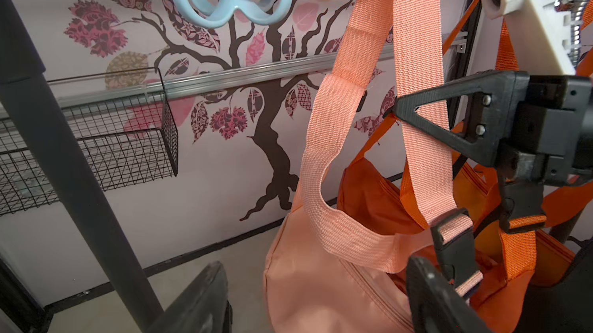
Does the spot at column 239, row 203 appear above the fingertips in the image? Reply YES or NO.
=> YES.
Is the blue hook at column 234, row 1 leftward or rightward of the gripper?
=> Left.
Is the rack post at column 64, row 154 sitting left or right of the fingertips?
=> Left.
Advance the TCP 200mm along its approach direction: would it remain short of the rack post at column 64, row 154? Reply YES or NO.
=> NO.
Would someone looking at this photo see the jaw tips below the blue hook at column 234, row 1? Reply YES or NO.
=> YES.
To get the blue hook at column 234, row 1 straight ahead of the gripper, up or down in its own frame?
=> Up.
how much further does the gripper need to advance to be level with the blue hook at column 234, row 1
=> 108mm.
